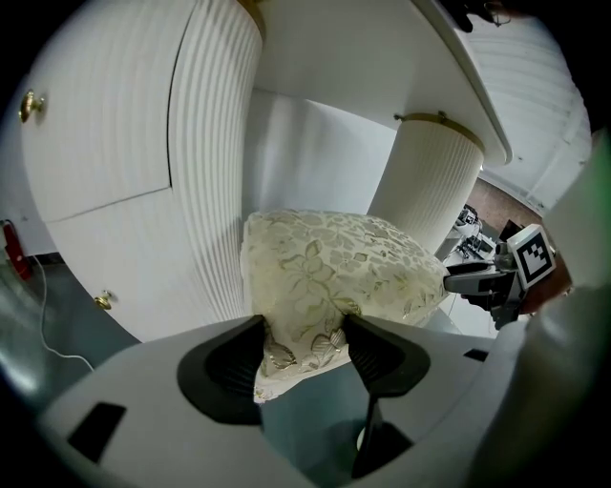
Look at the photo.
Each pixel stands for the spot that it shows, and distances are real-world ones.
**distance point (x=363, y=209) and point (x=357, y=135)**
They're about 45.2 cm apart.

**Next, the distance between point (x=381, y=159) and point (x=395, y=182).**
The distance is about 51.7 cm.

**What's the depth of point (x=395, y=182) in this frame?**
Somewhere near 34.8 cm.

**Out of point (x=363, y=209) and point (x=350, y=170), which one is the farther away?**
Point (x=363, y=209), it's more distant.

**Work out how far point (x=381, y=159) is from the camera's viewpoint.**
Looks like 71.0 cm.

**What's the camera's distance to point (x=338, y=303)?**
It's about 9.3 cm away.

